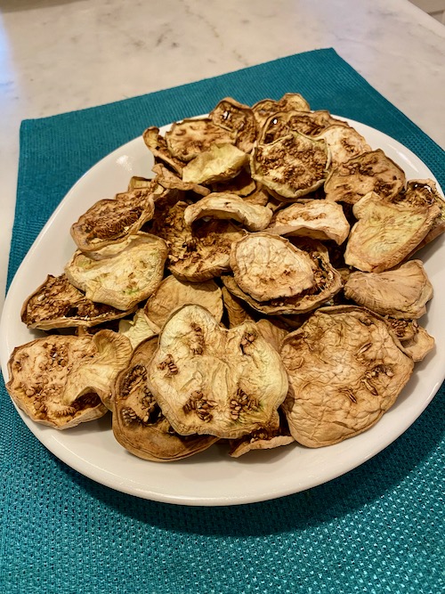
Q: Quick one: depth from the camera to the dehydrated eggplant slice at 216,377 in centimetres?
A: About 42.7 cm.
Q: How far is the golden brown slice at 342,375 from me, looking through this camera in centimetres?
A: About 43.3 cm.
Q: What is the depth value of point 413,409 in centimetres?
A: About 42.4 cm.
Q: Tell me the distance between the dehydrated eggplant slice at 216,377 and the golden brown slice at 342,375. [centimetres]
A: About 6.9 cm.
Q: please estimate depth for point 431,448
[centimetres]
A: About 46.0 cm.
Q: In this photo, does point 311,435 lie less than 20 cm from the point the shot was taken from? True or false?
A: False.
